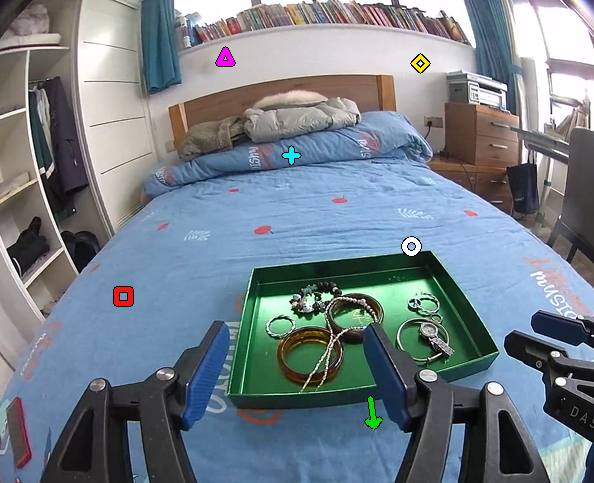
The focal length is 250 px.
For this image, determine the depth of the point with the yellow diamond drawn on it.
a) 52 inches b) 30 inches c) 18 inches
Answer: a
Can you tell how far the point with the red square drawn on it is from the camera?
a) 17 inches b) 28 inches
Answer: a
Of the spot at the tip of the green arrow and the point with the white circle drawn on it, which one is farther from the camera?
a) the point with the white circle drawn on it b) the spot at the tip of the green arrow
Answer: a
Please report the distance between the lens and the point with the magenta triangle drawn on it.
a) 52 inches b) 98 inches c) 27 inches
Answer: a
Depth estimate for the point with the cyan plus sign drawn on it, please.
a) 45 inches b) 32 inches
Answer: a
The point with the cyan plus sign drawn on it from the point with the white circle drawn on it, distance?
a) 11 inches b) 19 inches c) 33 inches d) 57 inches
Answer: c
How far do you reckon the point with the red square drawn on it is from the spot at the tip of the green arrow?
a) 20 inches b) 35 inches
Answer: a
